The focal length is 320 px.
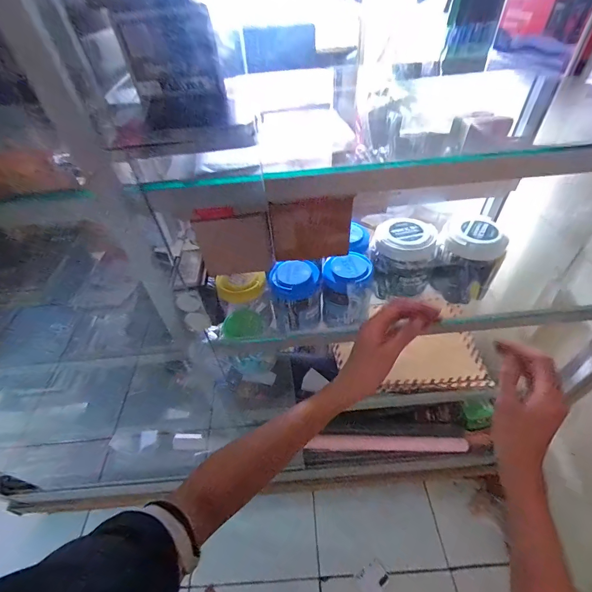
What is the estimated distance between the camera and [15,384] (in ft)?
1.76

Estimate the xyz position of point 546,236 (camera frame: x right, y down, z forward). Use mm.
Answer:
(487, -117, 620)

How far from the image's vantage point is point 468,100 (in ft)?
3.30

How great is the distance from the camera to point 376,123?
3.901 ft

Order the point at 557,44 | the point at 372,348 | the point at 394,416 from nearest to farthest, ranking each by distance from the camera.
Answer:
the point at 372,348 → the point at 557,44 → the point at 394,416

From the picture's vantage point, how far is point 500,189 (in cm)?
60.6

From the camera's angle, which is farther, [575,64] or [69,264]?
[69,264]

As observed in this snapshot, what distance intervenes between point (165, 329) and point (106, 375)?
13.8 cm

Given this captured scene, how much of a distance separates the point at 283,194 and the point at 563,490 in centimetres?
79.2

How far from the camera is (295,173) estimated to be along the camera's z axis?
0.27 meters

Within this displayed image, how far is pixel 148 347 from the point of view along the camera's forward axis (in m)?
0.68

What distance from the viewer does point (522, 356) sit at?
0.31m

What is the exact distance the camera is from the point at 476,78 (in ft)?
3.21

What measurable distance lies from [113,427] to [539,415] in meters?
0.76

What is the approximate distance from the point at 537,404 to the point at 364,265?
34.1 cm

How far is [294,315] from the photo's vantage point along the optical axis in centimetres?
60.5

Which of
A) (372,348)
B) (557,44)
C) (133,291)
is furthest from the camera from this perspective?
(133,291)

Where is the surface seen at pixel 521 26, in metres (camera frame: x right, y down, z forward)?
(0.301, -0.360, 0.426)

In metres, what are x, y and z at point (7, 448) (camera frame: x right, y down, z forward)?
(-0.553, 0.292, 0.610)

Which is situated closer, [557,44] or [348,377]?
[348,377]

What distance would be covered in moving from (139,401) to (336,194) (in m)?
0.61

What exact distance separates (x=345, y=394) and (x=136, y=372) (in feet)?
1.68

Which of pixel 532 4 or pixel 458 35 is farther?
pixel 458 35
